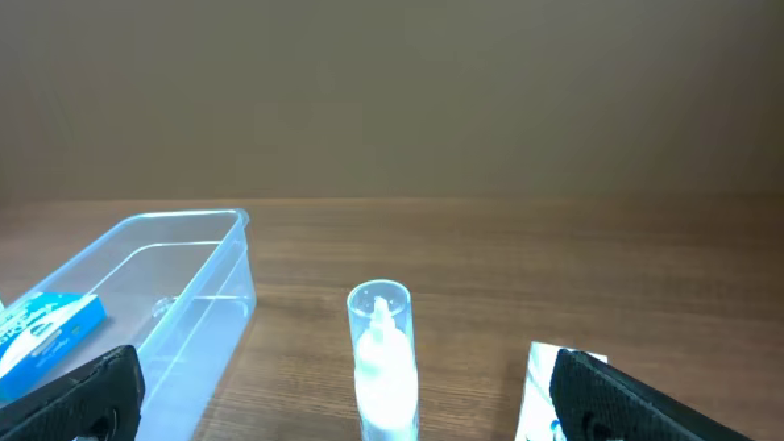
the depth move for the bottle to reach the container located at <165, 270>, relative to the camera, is farther
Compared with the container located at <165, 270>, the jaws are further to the right in the image.
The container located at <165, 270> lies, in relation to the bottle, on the left side of it in the image.
